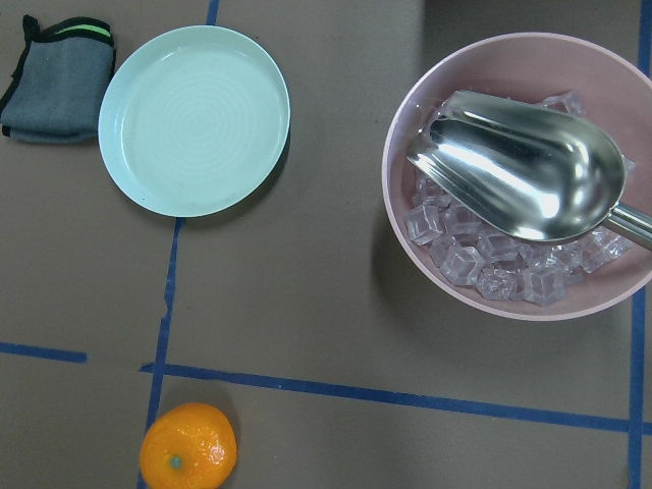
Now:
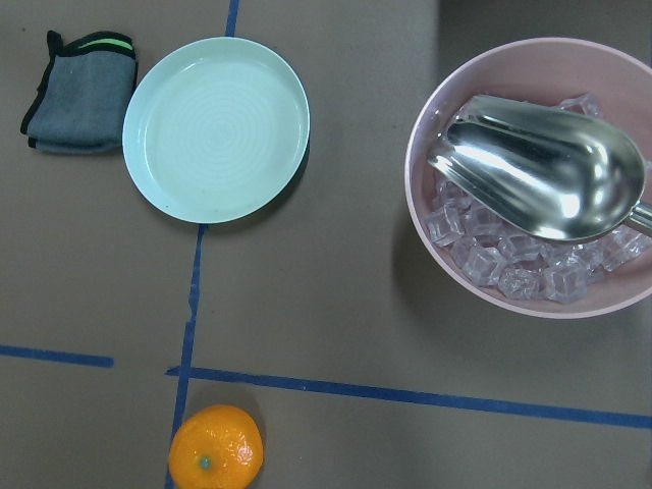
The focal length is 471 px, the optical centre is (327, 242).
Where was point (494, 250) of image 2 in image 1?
[473, 249]
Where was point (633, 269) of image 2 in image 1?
[612, 271]
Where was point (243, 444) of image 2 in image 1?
[215, 443]
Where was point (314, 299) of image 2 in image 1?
[291, 296]
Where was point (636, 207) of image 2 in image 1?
[615, 208]
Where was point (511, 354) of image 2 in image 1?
[490, 354]
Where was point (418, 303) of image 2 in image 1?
[397, 301]
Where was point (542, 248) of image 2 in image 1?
[521, 248]
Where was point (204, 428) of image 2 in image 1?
[175, 426]
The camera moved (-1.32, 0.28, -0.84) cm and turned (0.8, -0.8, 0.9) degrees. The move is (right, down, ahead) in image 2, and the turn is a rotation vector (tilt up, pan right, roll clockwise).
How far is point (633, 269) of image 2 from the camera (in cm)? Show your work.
In image 1: (612, 271)
Lens distortion: small
Without the rotation = (612, 271) rotated by (-0.8, 0.8, -0.9) degrees = (622, 273)
Shift in x = 622 − 633 = -11 px
Pixels from centre = 622 − 327 = 295 px
Depth = (focal length × move right − pixels from centre × move ahead) ÷ shift = (471 × (-1.32) − 295 × (-0.84)) ÷ (-11) = (-621.72 − (-247.8)) ÷ (-11) = -373.92 ÷ (-11) = 34.0 cm
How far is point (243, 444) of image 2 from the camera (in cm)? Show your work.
In image 1: (215, 443)
Lens distortion: small
Without the rotation = (215, 443) rotated by (-0.8, 0.8, -0.9) degrees = (224, 452)
Shift in x = 224 − 243 = -19 px
Pixels from centre = 224 − 327 = -103 px
Depth = (focal length × move right − pixels from centre × move ahead) ÷ shift = (471 × (-1.32) − (-103) × (-0.84)) ÷ (-19) = (-621.72 − 86.52) ÷ (-19) = -708.24 ÷ (-19) = 37.3 cm
